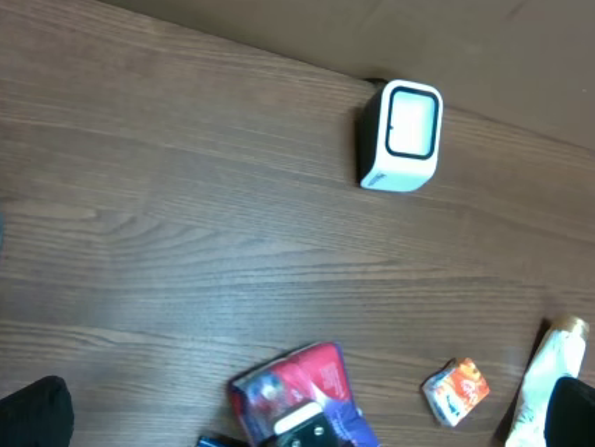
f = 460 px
If the photo were read like a map with north at the top, which of the white barcode scanner or the small packet near (456, 387) would be further south? the small packet
Viewed upside down, would the small packet near (456, 387) look higher in the photo than the white barcode scanner? yes
In an upside-down mirrored copy of this picture, flipped only top to bottom, which half holds the white barcode scanner: right or left? right
With x increasing rightward, is the step dx from the small packet near (456, 387) to the image centre positive? no
Seen from the camera, is the motion left or right when the hand shifts sideways from where the tube is to where the white barcode scanner is? left
Which edge of the photo, left or right, is the small packet near (456, 387) nearer to? right
